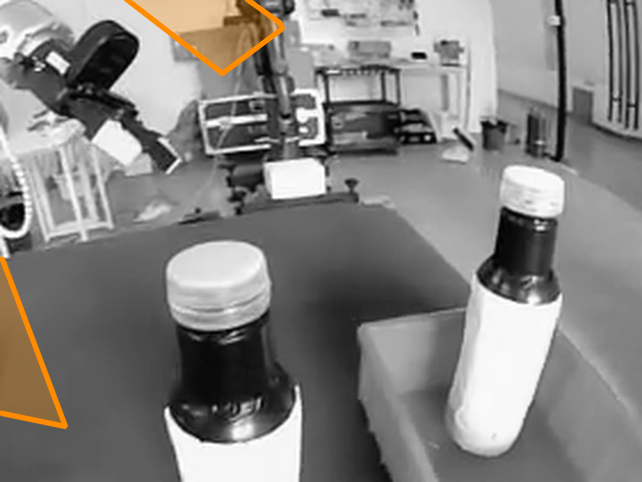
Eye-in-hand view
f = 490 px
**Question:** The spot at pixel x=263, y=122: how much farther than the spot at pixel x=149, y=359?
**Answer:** The spot at pixel x=263, y=122 is 10.1 feet farther back.

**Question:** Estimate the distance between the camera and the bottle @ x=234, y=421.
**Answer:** It's 0.6 feet away.

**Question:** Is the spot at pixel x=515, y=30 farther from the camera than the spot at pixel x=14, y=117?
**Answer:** yep

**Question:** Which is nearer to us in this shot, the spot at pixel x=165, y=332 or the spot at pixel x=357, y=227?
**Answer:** The spot at pixel x=165, y=332 is the nearer one.

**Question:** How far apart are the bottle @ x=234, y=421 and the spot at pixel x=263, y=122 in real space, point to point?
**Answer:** It's about 11.4 feet.

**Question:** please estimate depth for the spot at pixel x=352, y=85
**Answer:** 13.9 feet from the camera.

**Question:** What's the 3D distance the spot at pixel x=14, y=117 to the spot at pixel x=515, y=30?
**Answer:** Close to 15.4 feet.

